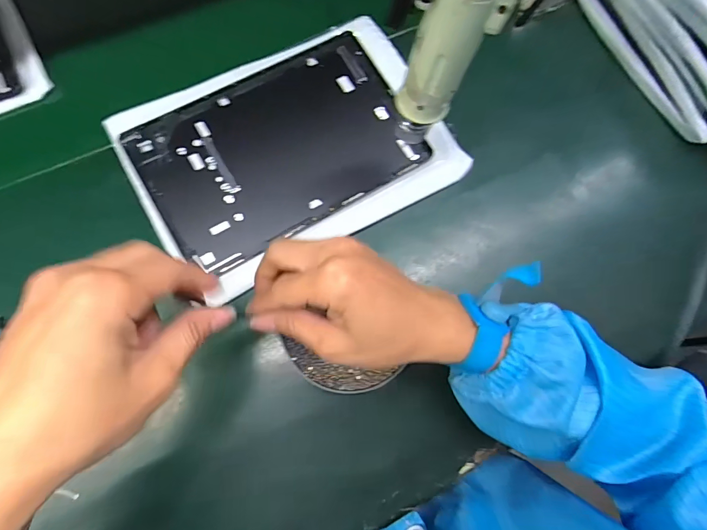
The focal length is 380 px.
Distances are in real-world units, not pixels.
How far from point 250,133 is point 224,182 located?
55 mm

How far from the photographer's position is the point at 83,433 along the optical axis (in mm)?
139

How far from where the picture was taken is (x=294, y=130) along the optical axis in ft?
1.187

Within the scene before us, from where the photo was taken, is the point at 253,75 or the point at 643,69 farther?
the point at 643,69

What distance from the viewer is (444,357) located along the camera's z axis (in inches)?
8.65

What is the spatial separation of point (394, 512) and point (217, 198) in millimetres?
296

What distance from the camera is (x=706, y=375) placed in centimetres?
58.4

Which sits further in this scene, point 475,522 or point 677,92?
point 677,92

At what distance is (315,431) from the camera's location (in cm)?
31.8

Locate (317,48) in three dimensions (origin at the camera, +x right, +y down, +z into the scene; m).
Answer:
(-0.036, -0.214, 0.377)

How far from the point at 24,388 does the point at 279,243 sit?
13.4cm

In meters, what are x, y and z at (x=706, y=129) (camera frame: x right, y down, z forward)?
(0.351, -0.136, 0.392)

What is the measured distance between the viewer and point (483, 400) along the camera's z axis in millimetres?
241

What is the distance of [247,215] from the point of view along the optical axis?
0.333 meters

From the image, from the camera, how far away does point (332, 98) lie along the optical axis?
0.373 metres

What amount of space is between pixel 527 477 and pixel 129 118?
469 millimetres

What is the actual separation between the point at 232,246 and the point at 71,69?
0.814 feet

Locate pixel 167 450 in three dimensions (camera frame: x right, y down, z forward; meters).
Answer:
(-0.162, 0.161, 0.324)

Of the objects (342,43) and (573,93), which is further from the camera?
(573,93)

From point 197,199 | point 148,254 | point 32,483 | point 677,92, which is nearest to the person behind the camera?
point 32,483

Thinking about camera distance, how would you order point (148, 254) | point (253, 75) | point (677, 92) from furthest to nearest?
1. point (677, 92)
2. point (253, 75)
3. point (148, 254)

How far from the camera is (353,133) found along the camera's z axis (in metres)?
0.368

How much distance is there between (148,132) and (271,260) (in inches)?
8.09
